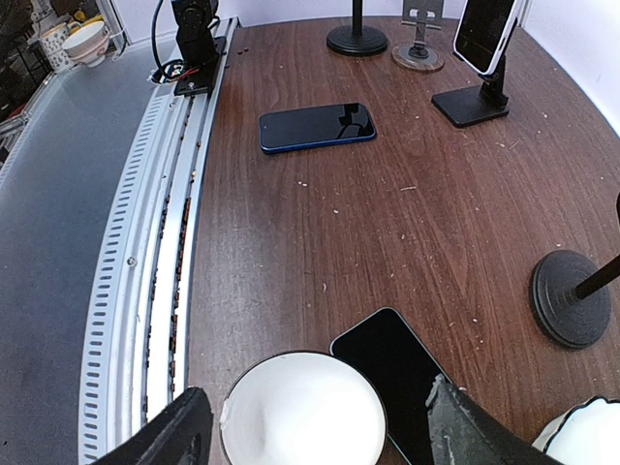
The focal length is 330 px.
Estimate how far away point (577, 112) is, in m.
0.433
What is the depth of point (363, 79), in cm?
47.6
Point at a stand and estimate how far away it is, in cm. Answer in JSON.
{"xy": [356, 41], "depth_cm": 52.0}
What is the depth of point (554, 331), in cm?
25.2
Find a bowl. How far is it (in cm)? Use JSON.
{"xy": [91, 34], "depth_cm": 53.7}
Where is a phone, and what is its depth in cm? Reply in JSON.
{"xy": [317, 126], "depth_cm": 41.3}
